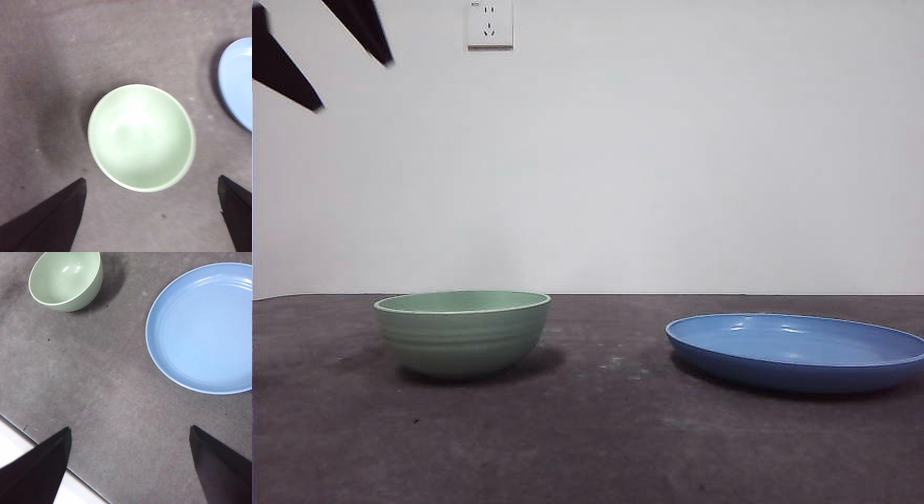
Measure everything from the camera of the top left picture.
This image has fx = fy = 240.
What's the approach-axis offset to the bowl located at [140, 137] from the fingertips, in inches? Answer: 8.3 inches.
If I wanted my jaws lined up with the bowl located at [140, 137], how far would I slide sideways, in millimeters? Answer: Left by 18 millimeters.
